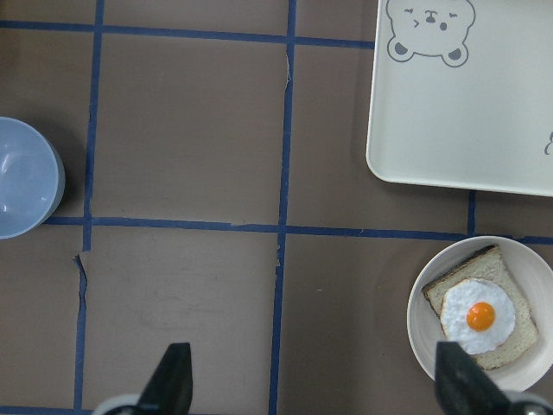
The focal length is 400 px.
Pushed sideways the long way to the frame's border, which border does the fried egg seen at (477,317) hit, left or right?
Left.

In the picture, is moving to the fried egg seen at (477,317) from the centre a move away from or towards the left edge?
Away from.

With the camera turning rightward, would whatever is at the centre of the current view leave the shot later or earlier than the tray seen at (461,116)?
Earlier.

